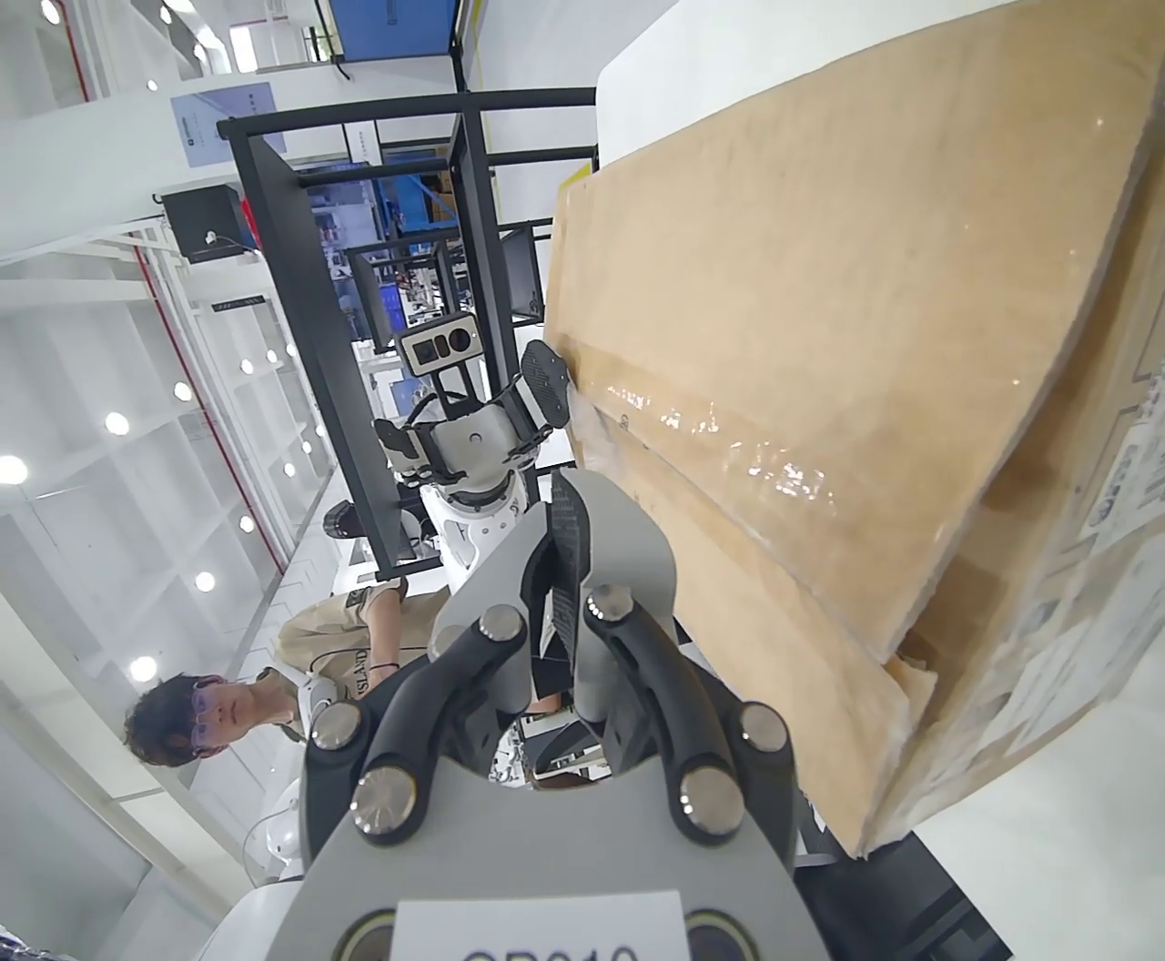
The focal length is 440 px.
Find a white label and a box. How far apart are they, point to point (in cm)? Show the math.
White label: pixel (612, 925), depth ≈ 4.6 cm
Box: pixel (884, 415), depth ≈ 9.2 cm
Gap across the image ≈ 8.9 cm
Depth gap = 9.2 − 4.6 = 4.6 cm
Distance = √(gap across the image² + depth gap²) = √(8.9² + 4.6²) = 10.0 cm
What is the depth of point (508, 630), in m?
0.081
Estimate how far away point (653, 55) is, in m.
0.374
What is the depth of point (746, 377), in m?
0.135
